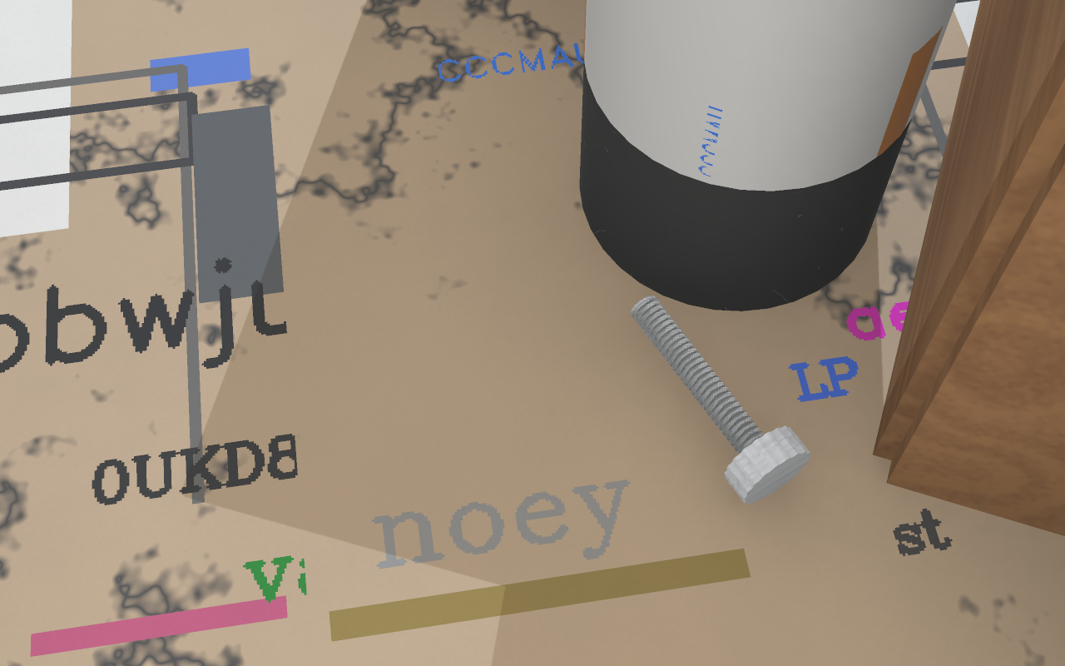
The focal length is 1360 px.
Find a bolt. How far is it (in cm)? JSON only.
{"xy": [755, 449], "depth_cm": 23.2}
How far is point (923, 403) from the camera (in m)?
0.22
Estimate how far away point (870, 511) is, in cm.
24.0
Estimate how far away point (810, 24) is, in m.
0.19
